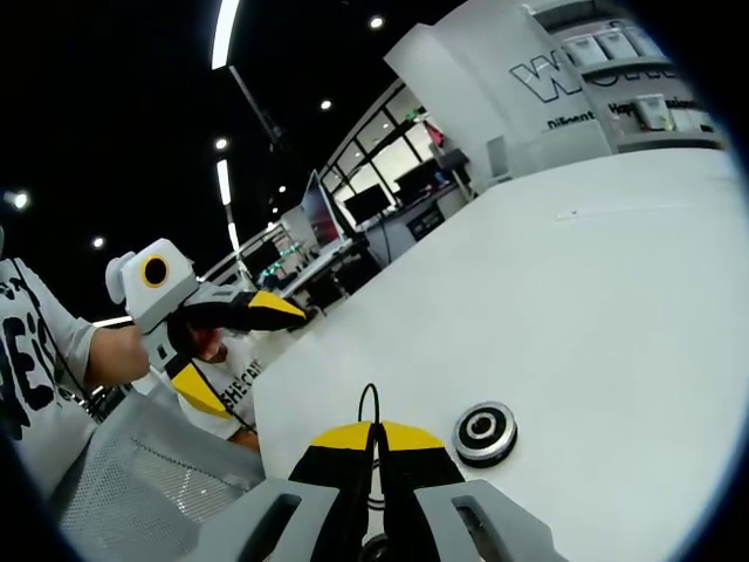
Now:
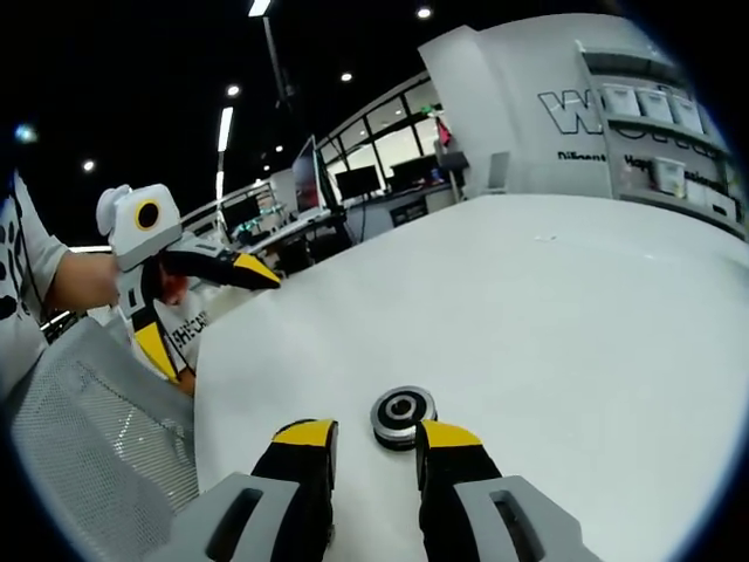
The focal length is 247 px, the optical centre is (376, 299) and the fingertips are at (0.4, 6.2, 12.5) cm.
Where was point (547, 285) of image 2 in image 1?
[580, 265]
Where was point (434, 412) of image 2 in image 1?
[514, 425]
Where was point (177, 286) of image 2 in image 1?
[209, 340]
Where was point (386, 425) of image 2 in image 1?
[470, 446]
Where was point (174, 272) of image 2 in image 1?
[201, 326]
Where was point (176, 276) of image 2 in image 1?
[206, 332]
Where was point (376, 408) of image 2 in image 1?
[456, 430]
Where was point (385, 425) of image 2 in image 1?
[468, 446]
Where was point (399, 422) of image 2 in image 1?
[482, 440]
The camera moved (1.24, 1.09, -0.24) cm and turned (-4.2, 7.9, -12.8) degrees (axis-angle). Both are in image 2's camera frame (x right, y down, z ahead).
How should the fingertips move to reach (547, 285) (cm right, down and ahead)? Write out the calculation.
Match in image 1: (580, 265)
Lens distortion: too large to triangulate
Estimated depth ≈ 24.2 cm
Right of the camera ≈ 20.2 cm
Down from the camera ≈ -1.7 cm
From the fingertips = (right, down, depth) − fingertips = (20.2, -1.7, 24.2) − (0.4, 6.2, 12.5) = (19.8, -7.9, 11.7) cm
If I closed now, would that point be between the fingertips? no
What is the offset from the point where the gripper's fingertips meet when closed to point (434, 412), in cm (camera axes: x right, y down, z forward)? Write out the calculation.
Match in image 1: (514, 425)
Lens distortion: too large to triangulate
Estimated depth ≈ 13.6 cm
Right of the camera ≈ 3.5 cm
Down from the camera ≈ 6.9 cm
From the fingertips = (right, down, depth) − fingertips = (3.5, 6.9, 13.6) − (0.4, 6.2, 12.5) = (3.1, 0.7, 1.1) cm
If I closed now, would that point be between the fingertips? maybe
